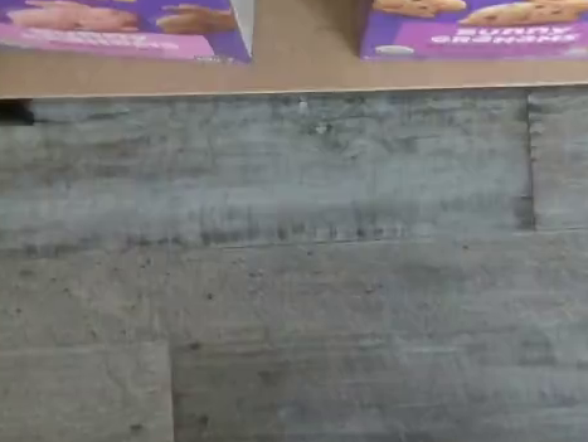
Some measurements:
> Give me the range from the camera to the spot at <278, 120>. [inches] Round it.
I'd estimate 20 inches.
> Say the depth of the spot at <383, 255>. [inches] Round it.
It's 19 inches away.
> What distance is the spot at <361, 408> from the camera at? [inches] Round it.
The spot at <361, 408> sits about 19 inches away.
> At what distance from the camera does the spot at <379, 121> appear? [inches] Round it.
Depth: 19 inches.
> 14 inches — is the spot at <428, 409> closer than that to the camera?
No.
